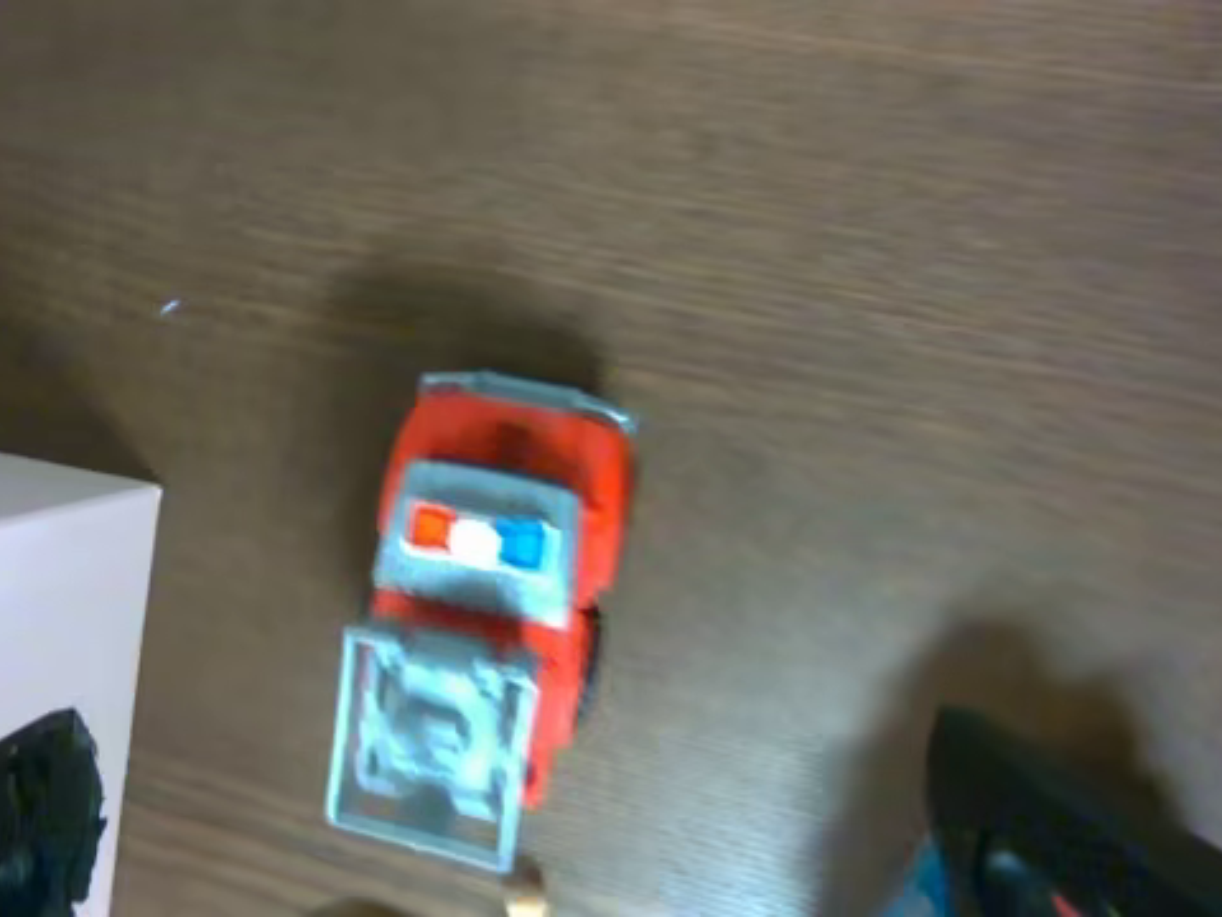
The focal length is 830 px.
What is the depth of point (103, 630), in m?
0.231
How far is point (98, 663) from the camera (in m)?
0.231
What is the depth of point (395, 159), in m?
0.236
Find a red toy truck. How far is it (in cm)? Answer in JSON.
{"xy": [472, 650], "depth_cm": 16.1}
